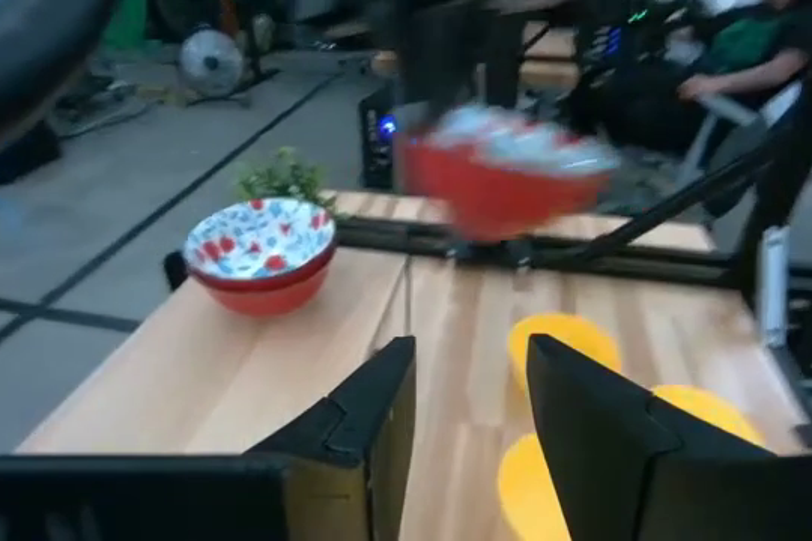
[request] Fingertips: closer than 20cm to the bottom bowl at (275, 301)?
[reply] No
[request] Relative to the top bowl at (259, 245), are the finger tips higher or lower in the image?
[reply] Lower
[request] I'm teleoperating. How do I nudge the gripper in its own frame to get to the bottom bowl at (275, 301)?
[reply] Left 12.9cm; down 8.8cm; forward 24.1cm
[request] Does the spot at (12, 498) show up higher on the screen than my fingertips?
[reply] No
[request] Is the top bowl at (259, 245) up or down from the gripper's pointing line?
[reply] Down
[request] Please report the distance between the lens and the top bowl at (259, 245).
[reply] 44.1cm
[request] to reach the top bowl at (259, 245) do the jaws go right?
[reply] No
